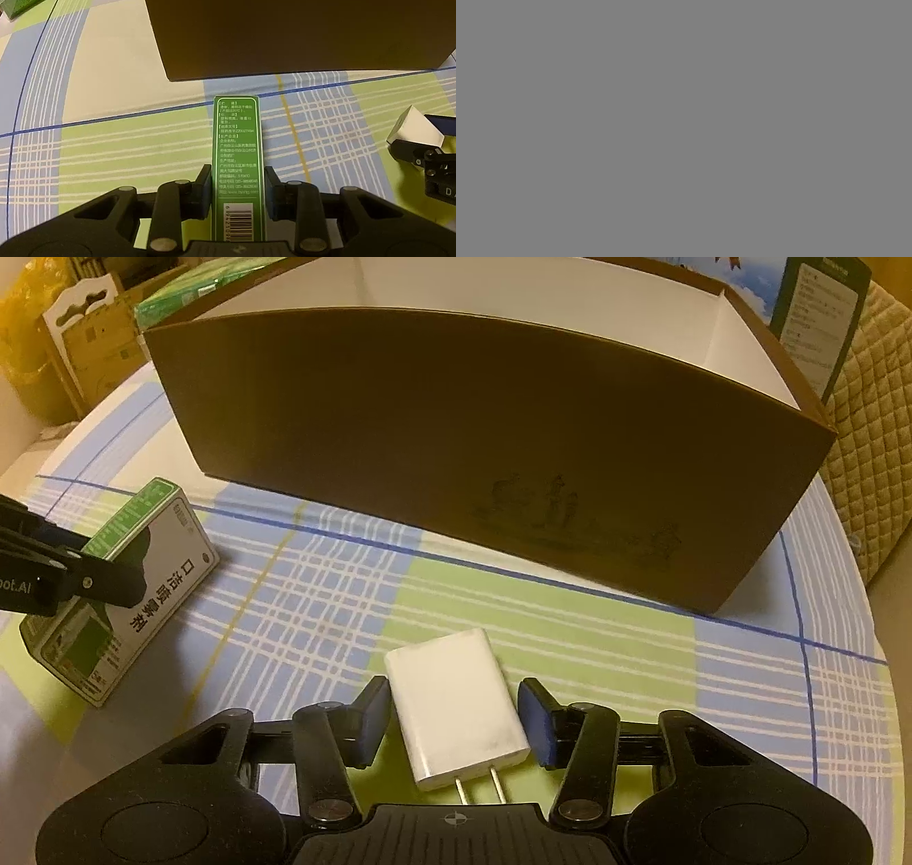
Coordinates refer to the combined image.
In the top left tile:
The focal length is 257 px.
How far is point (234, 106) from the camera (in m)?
0.16
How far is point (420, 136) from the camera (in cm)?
19.2
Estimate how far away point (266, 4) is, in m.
0.17
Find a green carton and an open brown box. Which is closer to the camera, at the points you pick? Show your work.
Green carton: pixel (238, 152), depth ~ 14.6 cm
Open brown box: pixel (314, 27), depth ~ 19.1 cm
Depths: 14.6 < 19.1
Closer to the camera: green carton
